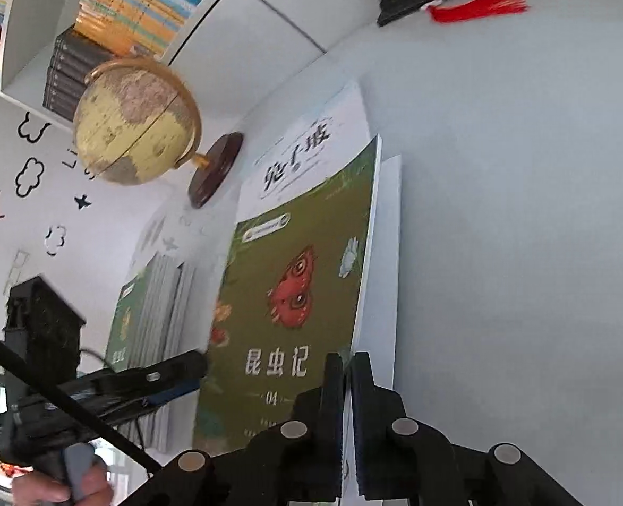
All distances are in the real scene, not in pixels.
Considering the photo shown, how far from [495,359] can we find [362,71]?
0.964 feet

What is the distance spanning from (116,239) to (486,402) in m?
1.919

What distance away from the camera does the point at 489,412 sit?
9.8 cm

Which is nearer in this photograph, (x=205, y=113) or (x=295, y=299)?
(x=295, y=299)

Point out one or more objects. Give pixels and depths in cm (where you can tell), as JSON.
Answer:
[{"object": "globe", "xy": [137, 122], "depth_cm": 34.5}, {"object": "red tassel", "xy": [479, 5]}]

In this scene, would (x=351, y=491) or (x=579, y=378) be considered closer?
(x=579, y=378)

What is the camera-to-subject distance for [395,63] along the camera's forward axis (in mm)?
254

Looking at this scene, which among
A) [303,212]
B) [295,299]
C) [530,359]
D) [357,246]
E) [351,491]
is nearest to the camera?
[530,359]

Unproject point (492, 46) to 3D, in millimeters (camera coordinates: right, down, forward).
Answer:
(124, -153, 174)

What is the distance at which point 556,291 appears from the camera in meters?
0.098

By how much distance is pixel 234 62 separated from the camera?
0.439 m

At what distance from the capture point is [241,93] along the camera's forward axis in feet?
1.614

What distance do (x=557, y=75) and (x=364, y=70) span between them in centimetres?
20.3

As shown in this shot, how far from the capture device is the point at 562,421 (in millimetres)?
76

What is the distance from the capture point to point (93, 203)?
1.546 meters

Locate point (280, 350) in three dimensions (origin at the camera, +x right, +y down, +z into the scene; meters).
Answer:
(-0.018, 0.055, 0.179)

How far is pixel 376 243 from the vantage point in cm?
17.8

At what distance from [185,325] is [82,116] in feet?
1.018
